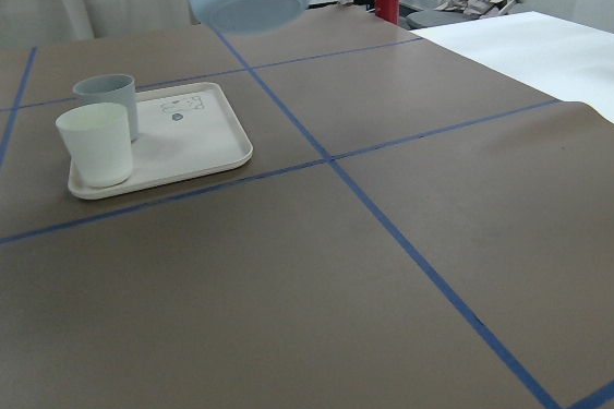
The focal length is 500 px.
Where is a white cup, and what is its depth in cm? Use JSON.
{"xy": [95, 134], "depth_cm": 57.6}
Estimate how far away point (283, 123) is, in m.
0.814
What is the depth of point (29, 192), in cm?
63.6
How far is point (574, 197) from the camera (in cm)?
58.5
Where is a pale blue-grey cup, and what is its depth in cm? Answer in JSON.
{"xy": [107, 87], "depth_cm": 74.1}
